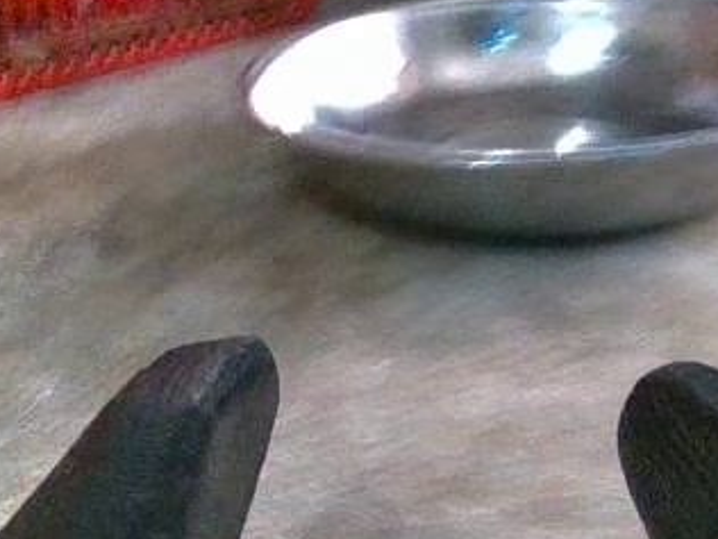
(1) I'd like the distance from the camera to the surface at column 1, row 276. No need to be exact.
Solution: 23 cm.
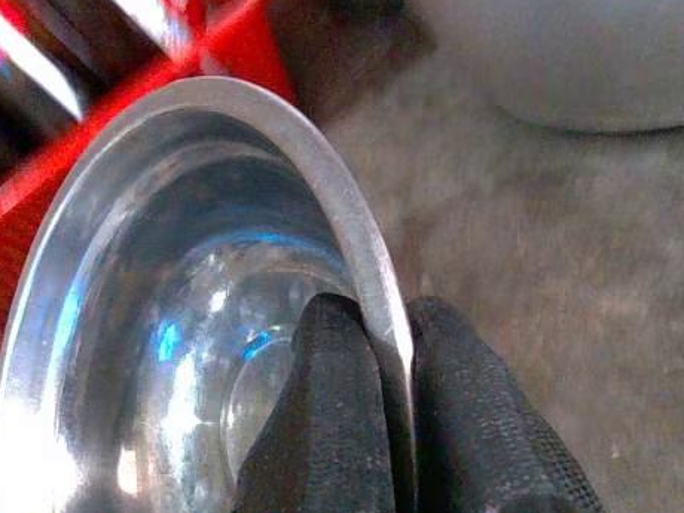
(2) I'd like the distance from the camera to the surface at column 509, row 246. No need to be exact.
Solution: 22 cm.
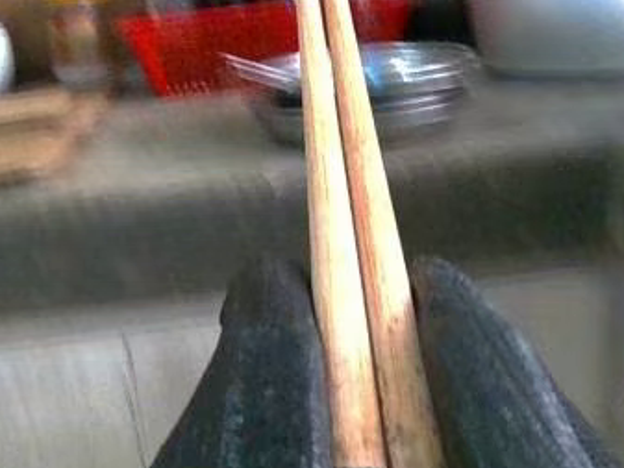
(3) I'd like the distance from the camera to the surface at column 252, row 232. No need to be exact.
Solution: 48 cm.
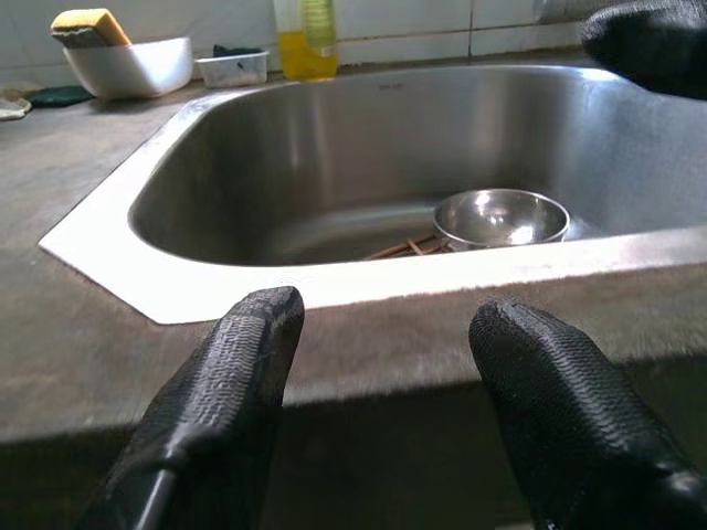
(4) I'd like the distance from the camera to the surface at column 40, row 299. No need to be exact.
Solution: 16 cm.
